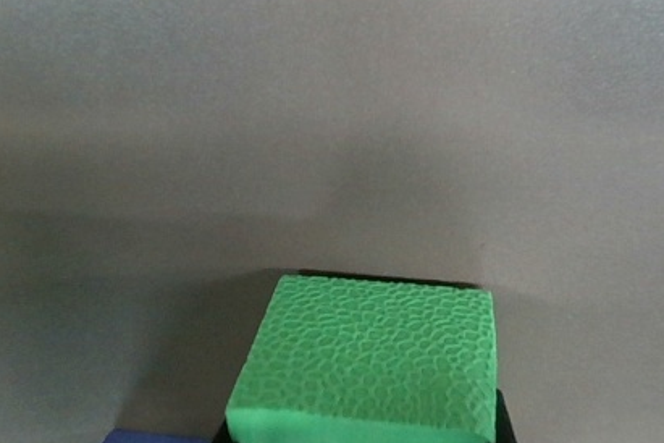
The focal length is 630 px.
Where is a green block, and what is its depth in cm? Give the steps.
Pixel: (362, 408)
Opposite edges: (230, 426), (493, 426)
Apparent size = 493 - 230 = 263 px
Actual size ~ 5.4 cm
Distance from the camera = focal length * actual size / apparent size = 630 * 5.4 / 263 = 12.9 cm
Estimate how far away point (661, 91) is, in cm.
16.6
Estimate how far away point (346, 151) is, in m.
0.174
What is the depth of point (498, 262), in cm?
18.2
